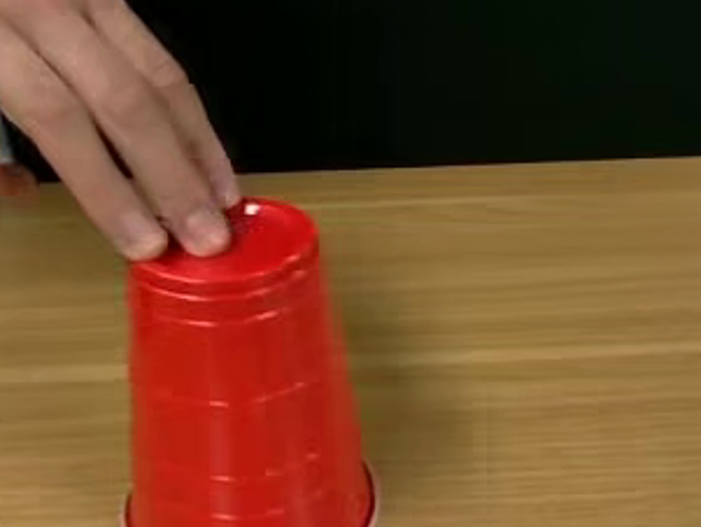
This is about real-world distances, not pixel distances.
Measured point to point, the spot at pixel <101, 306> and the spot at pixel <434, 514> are 22.9 centimetres apart.
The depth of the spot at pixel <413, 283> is 50.2 centimetres.
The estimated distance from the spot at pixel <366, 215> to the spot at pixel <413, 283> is 9.2 centimetres.
